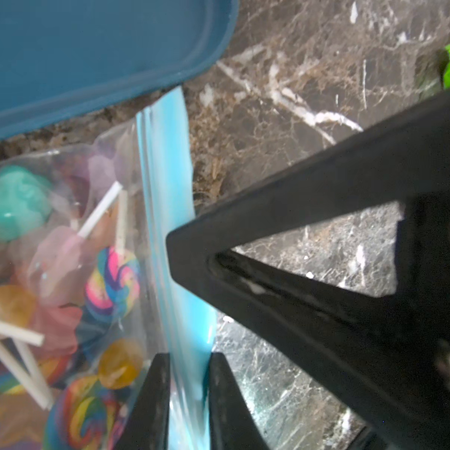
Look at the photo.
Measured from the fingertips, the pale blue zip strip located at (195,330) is 0.015m away.
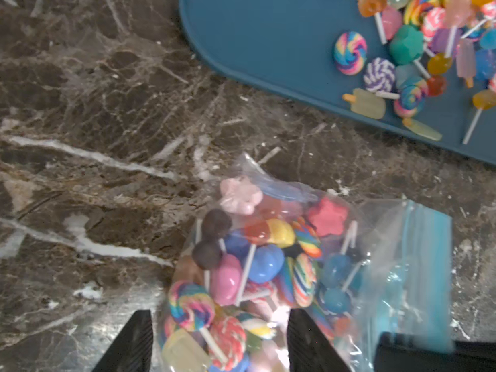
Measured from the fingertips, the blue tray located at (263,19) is 0.154m away.
